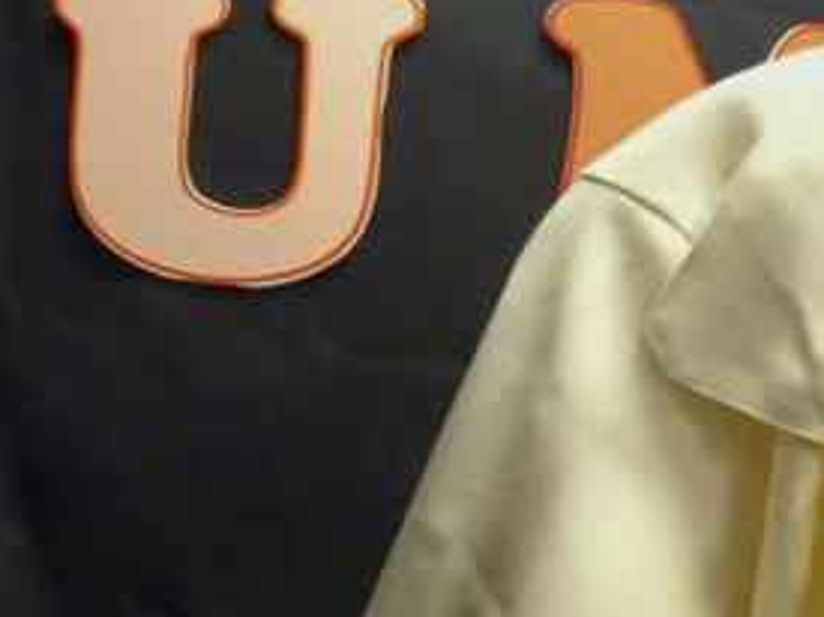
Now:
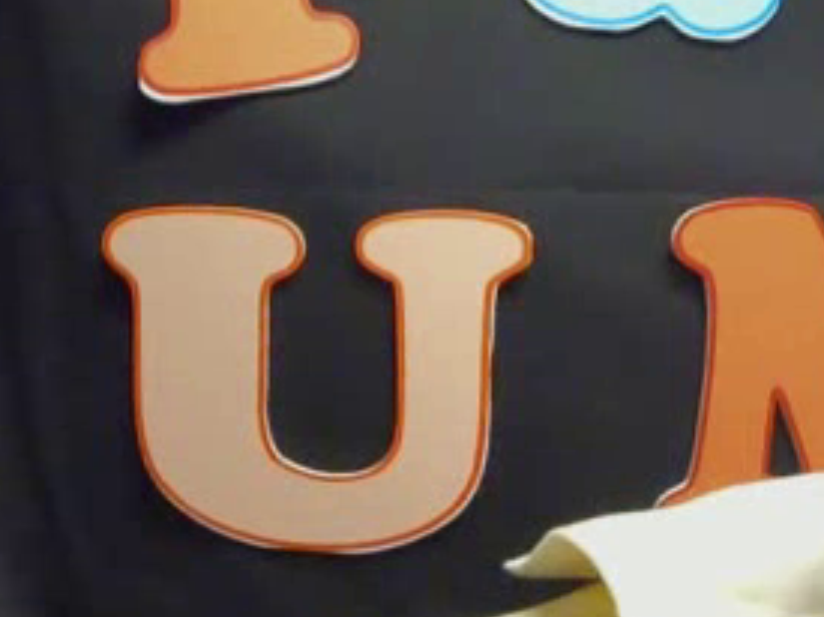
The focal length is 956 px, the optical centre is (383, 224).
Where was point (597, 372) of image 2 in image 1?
[476, 133]
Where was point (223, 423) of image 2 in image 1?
[146, 161]
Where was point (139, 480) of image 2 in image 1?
[67, 215]
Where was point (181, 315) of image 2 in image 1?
[116, 63]
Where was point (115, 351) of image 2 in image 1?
[56, 95]
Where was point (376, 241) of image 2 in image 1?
[290, 3]
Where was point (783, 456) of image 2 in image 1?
hidden
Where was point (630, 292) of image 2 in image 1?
[508, 65]
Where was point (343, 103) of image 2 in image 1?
out of view
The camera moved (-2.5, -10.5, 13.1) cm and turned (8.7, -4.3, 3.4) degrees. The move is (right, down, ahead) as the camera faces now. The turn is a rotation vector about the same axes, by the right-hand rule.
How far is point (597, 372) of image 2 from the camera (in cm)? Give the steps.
Match in image 1: (476, 133)
Lens distortion: too large to triangulate
Depth by eye: about 75.7 cm
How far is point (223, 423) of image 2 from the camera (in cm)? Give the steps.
Match in image 1: (146, 161)
Lens distortion: too large to triangulate
Depth by eye: about 77.1 cm
